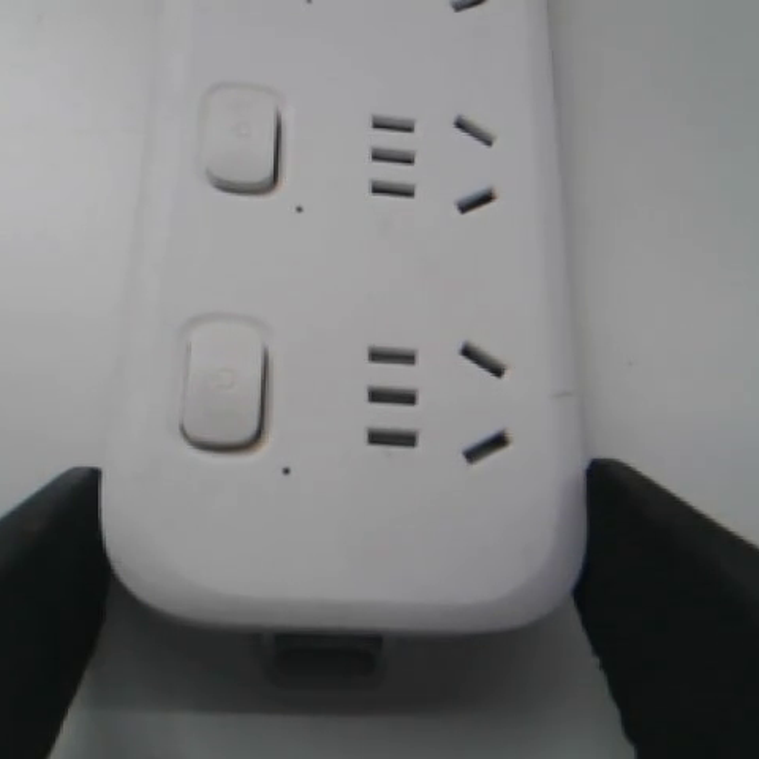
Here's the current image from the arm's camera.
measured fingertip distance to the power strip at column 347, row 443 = 0.7 in
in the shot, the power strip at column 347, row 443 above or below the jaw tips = above
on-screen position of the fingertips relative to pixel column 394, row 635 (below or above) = above
